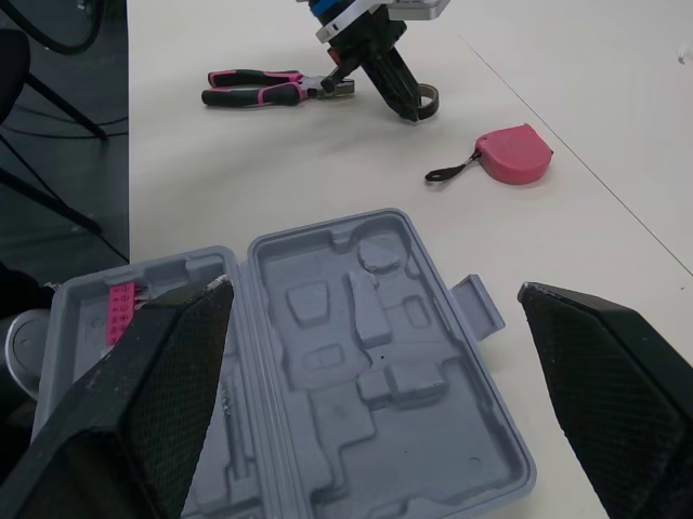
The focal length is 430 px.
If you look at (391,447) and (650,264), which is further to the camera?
(650,264)

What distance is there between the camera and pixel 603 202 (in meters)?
0.359

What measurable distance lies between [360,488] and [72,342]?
0.197 m

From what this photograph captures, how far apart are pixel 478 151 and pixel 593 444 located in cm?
32.9

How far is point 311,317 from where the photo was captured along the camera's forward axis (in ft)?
0.903

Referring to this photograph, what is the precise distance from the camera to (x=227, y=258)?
11.34 inches

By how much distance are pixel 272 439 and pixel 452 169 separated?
25.7 cm

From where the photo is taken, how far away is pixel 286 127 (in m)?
0.409

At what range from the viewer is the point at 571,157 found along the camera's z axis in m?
0.392

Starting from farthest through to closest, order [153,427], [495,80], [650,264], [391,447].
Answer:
[495,80] > [650,264] > [391,447] > [153,427]

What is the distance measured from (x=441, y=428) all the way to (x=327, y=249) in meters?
0.143

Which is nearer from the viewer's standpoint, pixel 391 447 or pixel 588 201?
pixel 391 447

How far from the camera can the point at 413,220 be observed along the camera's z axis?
1.108ft

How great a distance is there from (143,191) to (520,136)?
329 millimetres

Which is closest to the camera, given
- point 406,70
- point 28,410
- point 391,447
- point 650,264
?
point 391,447

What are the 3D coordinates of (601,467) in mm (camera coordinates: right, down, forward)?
(44, 36, 73)

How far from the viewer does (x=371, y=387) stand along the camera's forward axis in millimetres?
244

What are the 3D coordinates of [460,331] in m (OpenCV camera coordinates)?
(0.070, 0.043, 0.262)

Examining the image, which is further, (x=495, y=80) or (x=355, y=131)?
(x=495, y=80)

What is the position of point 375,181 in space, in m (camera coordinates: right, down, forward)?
(0.023, -0.069, 0.364)

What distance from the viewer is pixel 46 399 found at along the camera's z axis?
232 millimetres

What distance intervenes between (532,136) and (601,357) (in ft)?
1.119

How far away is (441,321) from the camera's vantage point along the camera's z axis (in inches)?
10.69
